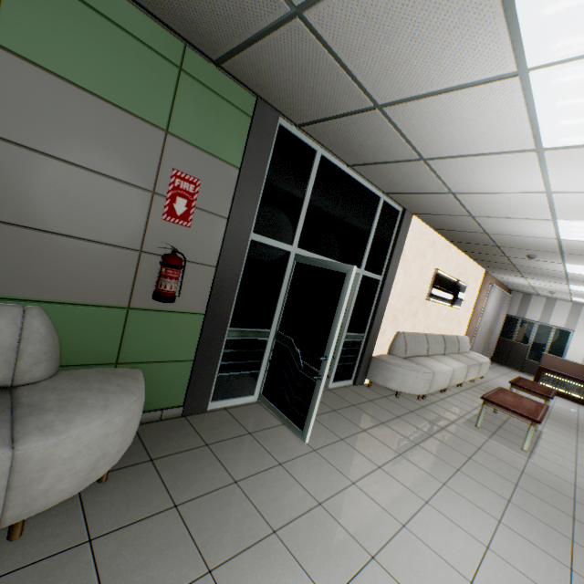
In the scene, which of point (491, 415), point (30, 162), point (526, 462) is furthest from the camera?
point (491, 415)

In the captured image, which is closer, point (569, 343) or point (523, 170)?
point (523, 170)

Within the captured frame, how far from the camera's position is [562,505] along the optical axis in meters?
3.26

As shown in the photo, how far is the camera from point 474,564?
2.19 metres

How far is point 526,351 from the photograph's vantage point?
12016mm

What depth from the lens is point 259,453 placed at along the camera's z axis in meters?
2.81

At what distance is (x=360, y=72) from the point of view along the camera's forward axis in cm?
212

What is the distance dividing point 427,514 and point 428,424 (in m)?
2.12

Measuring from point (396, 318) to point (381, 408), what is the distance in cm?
195

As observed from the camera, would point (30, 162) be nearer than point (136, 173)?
Yes

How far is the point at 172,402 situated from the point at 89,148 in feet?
7.72

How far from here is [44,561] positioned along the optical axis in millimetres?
1518

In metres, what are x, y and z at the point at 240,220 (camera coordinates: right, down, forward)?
(-0.53, -0.73, 3.00)

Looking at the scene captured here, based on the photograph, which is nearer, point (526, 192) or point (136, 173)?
point (136, 173)

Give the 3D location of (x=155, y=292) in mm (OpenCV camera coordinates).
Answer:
(-1167, 4, 2498)

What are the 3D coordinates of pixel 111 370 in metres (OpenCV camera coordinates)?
(-1.46, 0.64, 2.36)

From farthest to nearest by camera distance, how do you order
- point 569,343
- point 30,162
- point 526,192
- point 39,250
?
point 569,343, point 526,192, point 39,250, point 30,162

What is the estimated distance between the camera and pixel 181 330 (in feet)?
9.42

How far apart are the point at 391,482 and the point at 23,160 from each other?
3.97m

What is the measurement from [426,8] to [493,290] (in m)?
10.8

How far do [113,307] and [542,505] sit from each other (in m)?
4.78

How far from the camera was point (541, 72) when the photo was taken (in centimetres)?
173

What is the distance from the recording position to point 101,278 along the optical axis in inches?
91.0
